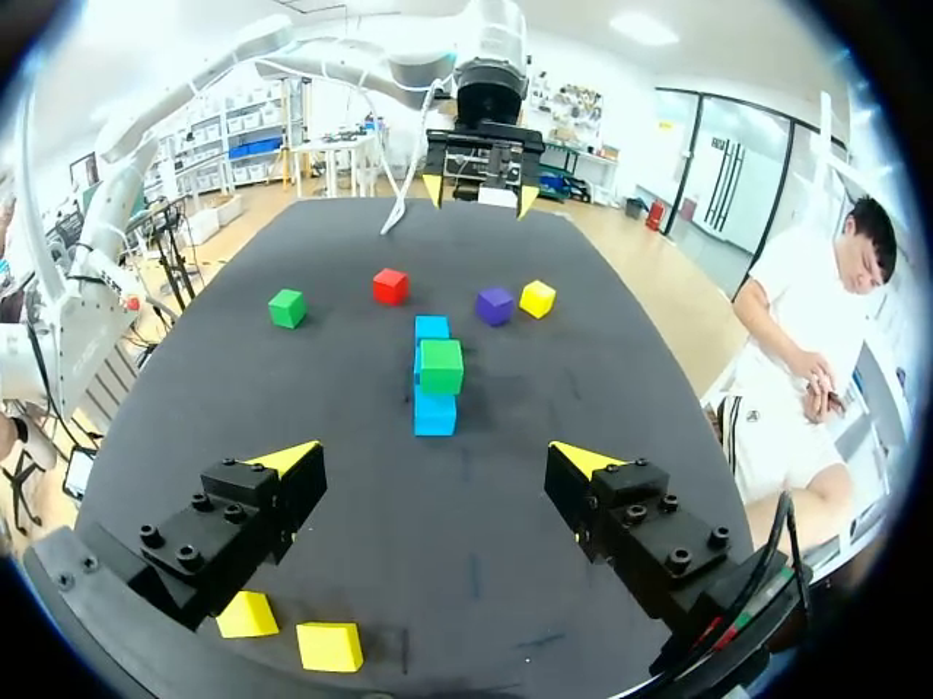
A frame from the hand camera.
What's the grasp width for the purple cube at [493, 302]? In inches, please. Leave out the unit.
1.7

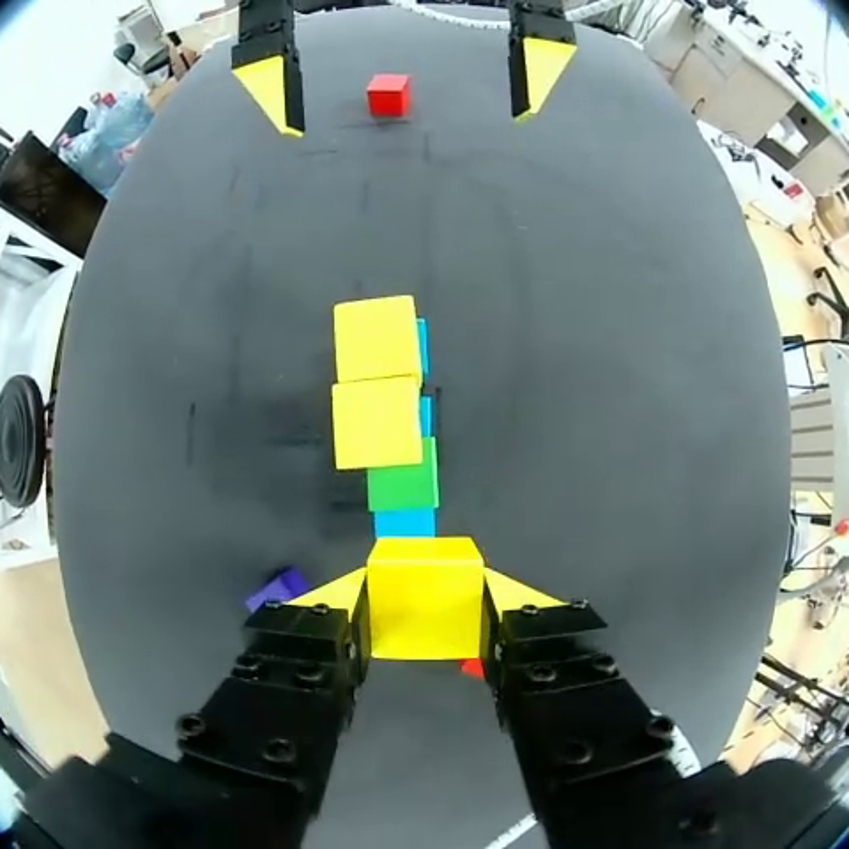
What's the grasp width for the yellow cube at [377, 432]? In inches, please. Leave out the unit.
1.2

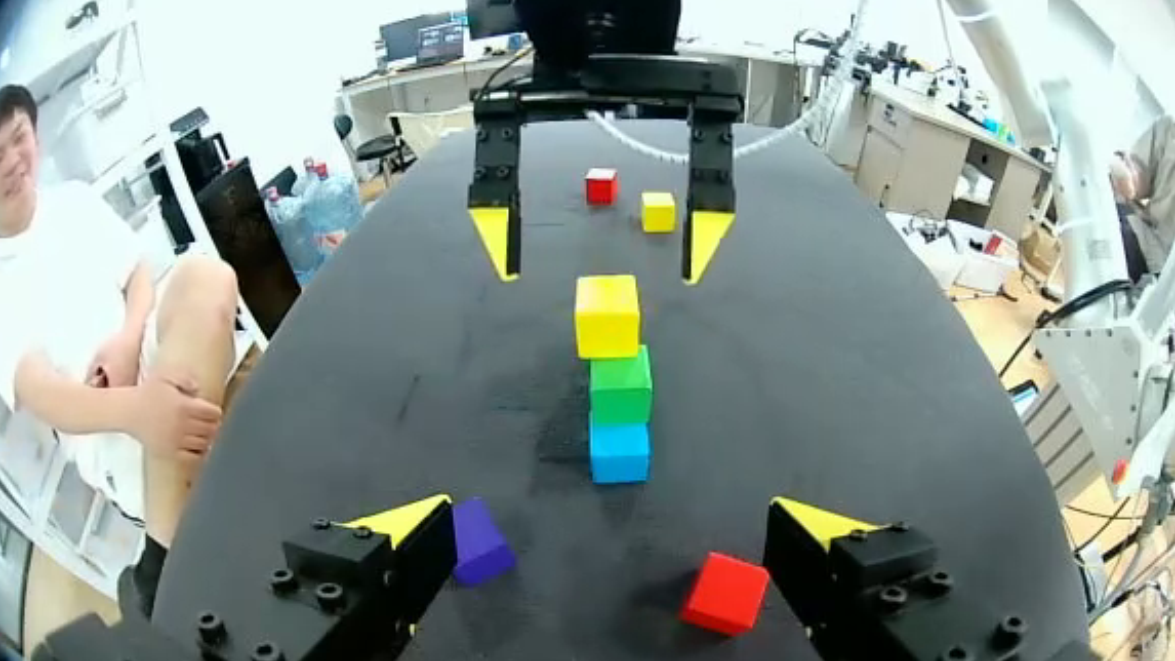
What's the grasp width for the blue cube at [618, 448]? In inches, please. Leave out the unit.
1.2

